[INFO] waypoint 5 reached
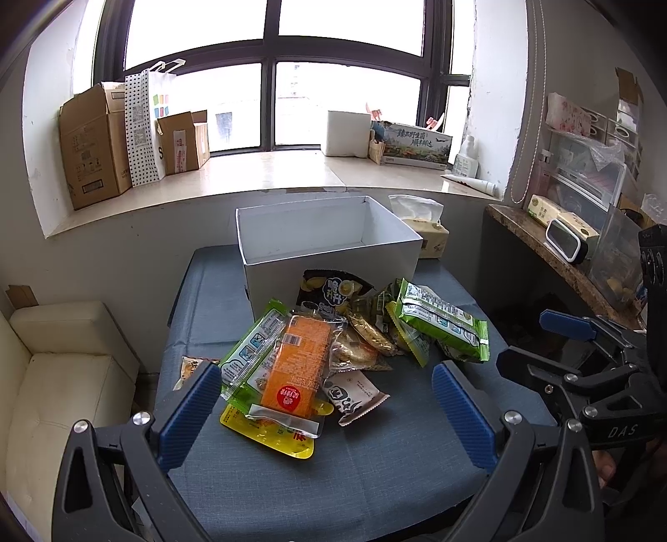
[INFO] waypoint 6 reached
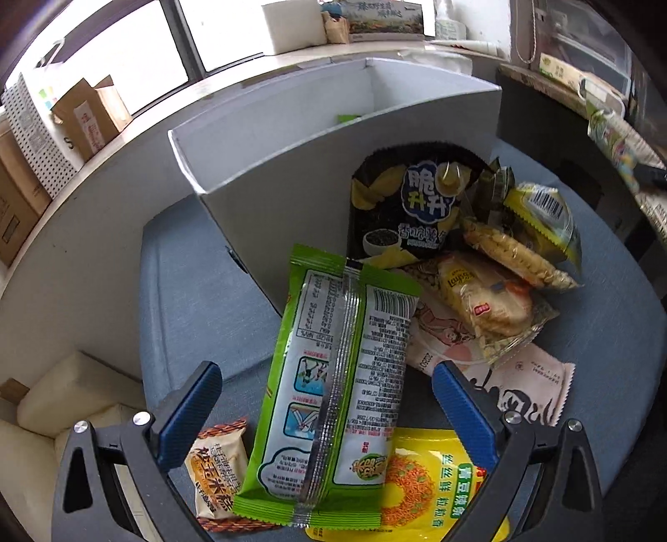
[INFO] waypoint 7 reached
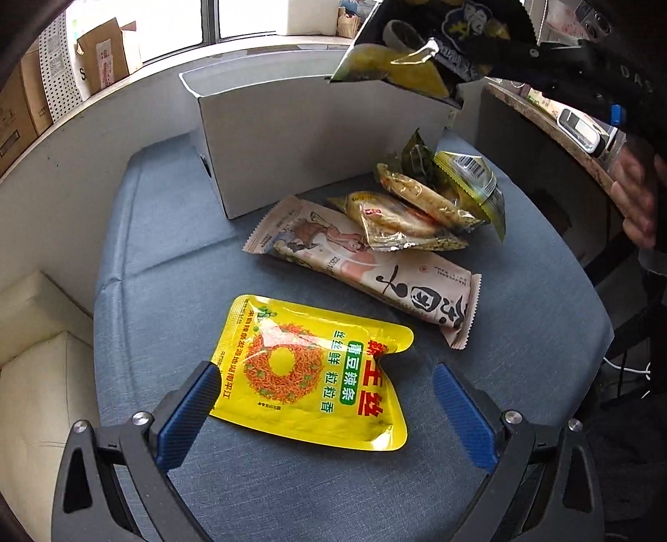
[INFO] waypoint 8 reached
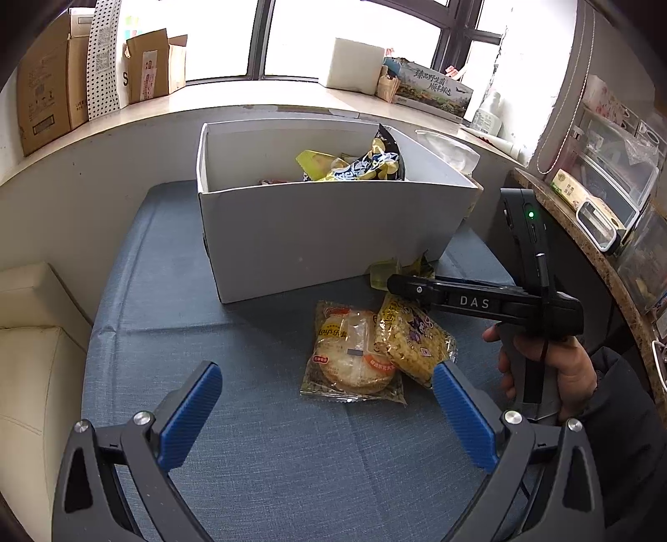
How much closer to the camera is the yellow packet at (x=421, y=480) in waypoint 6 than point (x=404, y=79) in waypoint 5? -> 74.2 centimetres
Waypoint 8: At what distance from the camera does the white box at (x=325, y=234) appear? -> approximately 21.6 centimetres
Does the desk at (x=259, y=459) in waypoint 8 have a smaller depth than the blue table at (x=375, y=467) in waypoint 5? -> yes
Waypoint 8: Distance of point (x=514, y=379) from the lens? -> approximately 17.0 centimetres
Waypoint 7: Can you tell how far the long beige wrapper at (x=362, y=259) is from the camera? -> approximately 17.8 centimetres
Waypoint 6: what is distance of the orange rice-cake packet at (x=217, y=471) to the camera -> approximately 12.3 centimetres
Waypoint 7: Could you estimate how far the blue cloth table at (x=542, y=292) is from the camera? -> approximately 20.7 centimetres
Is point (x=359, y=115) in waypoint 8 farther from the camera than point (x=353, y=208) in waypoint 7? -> yes
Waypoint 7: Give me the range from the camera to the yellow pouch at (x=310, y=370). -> approximately 14.1 centimetres
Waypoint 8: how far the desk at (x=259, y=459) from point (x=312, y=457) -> approximately 4.0 centimetres
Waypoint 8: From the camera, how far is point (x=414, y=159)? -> approximately 33.0 centimetres
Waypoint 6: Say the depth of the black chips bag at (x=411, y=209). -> approximately 15.8 centimetres
